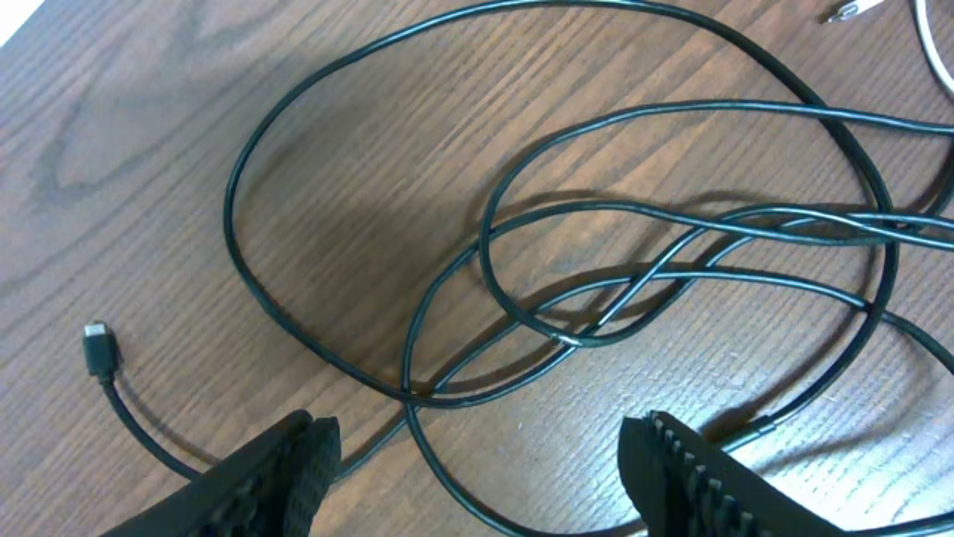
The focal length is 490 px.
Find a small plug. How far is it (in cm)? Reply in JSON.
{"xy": [99, 346], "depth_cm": 24.1}
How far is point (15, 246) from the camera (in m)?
0.264
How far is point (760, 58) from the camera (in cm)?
22.3
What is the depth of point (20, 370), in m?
0.252
